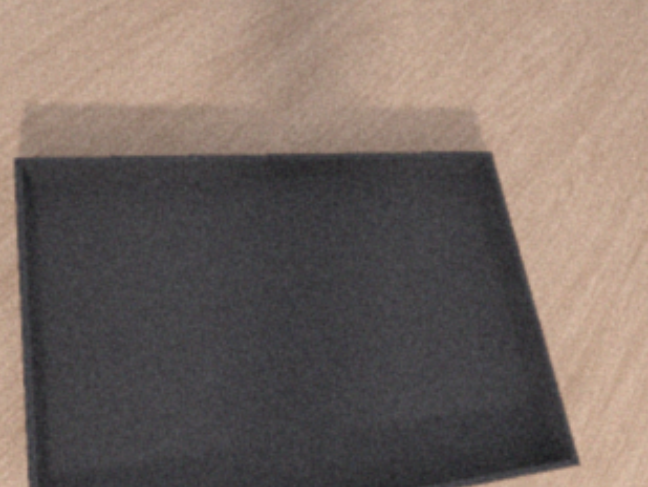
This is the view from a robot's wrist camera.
Straight-line distance, the tray at (269,341) to the spot at pixel (542,78): 261 mm.
The distance from the camera to the tray at (269,341) is 379 mm.
In this image, the depth of the spot at pixel (414,82) is roughly 471 mm.
A straight line from the spot at pixel (414,82) to the spot at pixel (152,307) would be 212 mm long.
The camera's distance to the spot at pixel (447,64) comes out to 485 mm.
The spot at pixel (550,429) and the spot at pixel (447,64) sit about 225 mm from each other.
The direct distance between the spot at pixel (336,460) and the spot at pixel (569,85) works out to 295 mm.
